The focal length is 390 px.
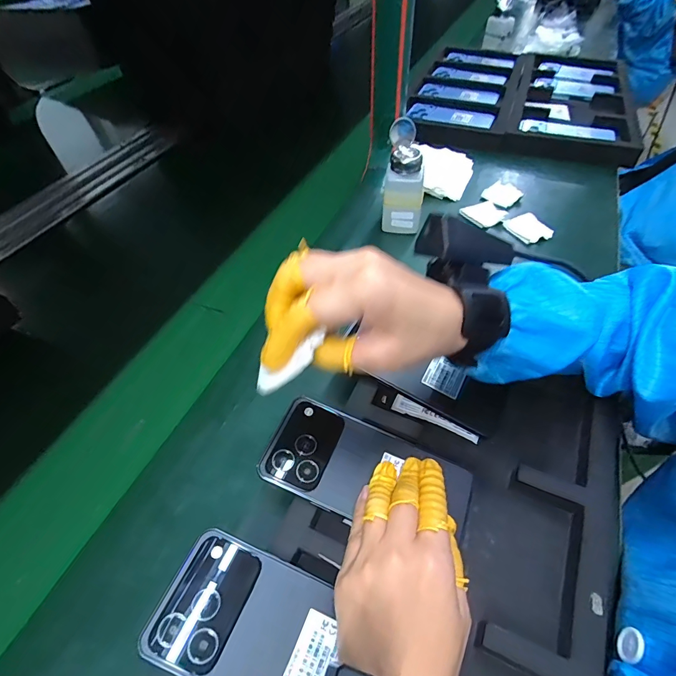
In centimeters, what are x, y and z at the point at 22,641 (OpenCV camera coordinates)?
(-22.3, 21.5, 27.3)

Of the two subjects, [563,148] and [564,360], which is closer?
[564,360]

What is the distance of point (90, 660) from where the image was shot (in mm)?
259

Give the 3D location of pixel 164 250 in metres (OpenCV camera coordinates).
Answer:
(-0.567, -0.283, 1.316)

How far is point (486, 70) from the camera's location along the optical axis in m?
0.885

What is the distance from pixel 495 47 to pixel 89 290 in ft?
4.371

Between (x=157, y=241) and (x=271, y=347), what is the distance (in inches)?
48.30

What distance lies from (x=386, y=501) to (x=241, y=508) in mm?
132

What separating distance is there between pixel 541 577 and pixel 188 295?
136.5 cm

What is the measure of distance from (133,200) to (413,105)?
875mm

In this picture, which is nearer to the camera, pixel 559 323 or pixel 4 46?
pixel 559 323

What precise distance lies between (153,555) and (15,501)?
0.154m

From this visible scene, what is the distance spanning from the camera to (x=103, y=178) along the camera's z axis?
0.705 m

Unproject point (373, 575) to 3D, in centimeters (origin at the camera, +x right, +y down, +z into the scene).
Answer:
(2.1, 14.0, 22.0)

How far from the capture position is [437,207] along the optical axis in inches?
24.13

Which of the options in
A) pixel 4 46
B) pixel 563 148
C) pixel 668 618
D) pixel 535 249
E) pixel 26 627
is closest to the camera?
pixel 668 618

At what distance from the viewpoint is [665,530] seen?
0.881 feet

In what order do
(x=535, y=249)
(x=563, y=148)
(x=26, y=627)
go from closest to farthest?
(x=26, y=627)
(x=535, y=249)
(x=563, y=148)

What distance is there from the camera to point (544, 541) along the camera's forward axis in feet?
0.901

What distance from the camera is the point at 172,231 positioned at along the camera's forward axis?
4.272 feet

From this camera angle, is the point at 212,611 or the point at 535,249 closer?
the point at 212,611

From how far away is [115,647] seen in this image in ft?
0.850

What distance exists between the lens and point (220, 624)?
0.233 metres
